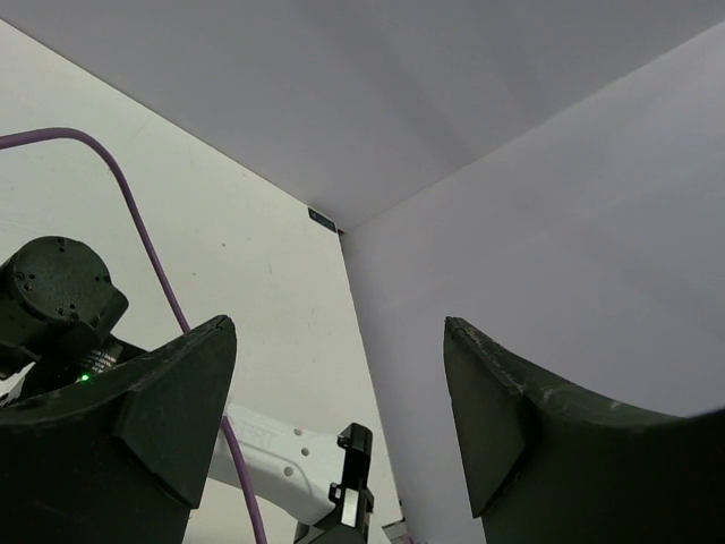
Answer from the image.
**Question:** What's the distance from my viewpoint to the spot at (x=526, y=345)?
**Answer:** about 34.1 inches

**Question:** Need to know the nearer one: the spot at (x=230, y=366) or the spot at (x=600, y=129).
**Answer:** the spot at (x=230, y=366)

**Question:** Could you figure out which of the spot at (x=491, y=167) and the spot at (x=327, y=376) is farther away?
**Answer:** the spot at (x=491, y=167)

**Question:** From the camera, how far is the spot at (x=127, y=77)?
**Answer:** about 27.2 inches

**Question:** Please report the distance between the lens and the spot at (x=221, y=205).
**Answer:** about 31.5 inches

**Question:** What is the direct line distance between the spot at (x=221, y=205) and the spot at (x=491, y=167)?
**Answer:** about 23.9 inches

